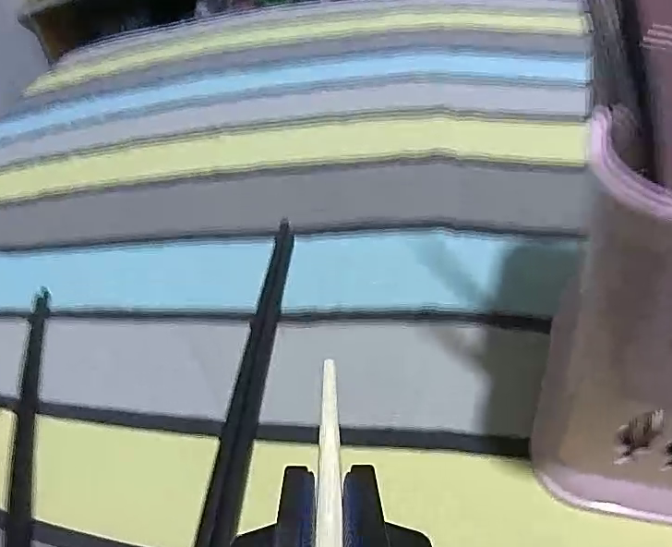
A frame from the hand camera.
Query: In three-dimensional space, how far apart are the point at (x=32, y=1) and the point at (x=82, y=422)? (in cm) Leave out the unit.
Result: 139.1
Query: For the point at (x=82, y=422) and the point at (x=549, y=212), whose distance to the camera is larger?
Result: point at (x=549, y=212)
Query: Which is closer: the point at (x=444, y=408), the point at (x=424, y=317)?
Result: point at (x=444, y=408)
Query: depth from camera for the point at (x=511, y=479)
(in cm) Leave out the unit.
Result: 15.7
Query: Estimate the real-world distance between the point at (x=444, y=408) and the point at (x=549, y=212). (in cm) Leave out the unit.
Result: 11.2
